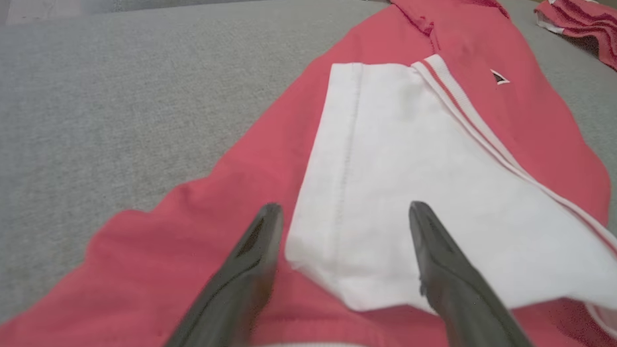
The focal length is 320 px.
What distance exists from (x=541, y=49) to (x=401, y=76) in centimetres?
22.3

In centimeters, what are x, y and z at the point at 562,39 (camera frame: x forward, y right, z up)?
(32.2, 27.5, 14.7)

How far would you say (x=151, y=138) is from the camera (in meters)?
0.163

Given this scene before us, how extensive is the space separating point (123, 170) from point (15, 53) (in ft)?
0.434

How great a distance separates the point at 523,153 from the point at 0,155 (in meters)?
0.239

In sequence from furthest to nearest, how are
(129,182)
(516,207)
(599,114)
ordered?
(599,114), (129,182), (516,207)

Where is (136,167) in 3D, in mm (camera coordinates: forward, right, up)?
(150, -75, 3)

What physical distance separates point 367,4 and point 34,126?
0.293 meters

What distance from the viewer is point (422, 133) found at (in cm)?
15.0

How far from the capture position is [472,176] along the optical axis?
0.133m

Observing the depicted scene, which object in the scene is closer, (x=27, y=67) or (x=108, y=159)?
(x=108, y=159)

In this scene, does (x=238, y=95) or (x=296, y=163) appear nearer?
(x=296, y=163)

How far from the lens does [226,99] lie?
190mm

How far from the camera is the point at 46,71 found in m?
0.194

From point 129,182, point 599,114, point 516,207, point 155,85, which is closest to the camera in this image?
point 516,207

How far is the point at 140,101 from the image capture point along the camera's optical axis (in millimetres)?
182

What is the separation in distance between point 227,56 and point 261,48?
1.04 inches

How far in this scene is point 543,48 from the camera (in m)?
0.292

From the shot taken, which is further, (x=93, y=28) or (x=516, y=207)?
(x=93, y=28)

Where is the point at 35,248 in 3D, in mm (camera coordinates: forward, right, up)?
(121, -97, -27)

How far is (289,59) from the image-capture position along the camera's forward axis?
0.228 m

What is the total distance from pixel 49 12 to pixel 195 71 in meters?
1.150

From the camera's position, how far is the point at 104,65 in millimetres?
204
